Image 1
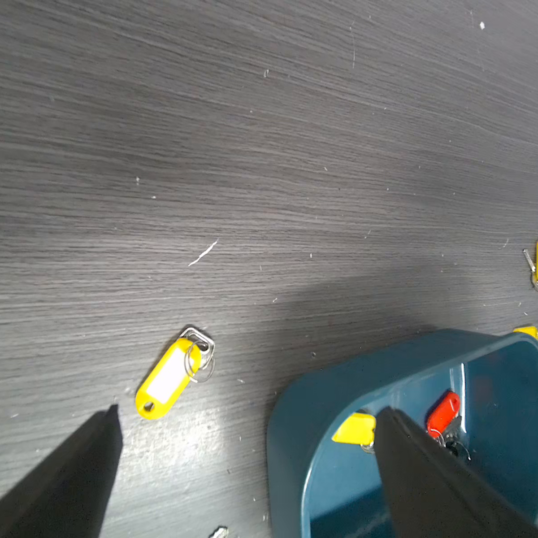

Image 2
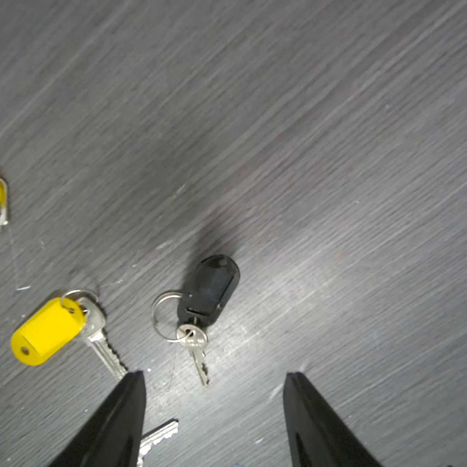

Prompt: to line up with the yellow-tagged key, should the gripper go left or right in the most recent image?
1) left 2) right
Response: 1

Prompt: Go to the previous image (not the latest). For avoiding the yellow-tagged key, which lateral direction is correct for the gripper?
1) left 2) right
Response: 2

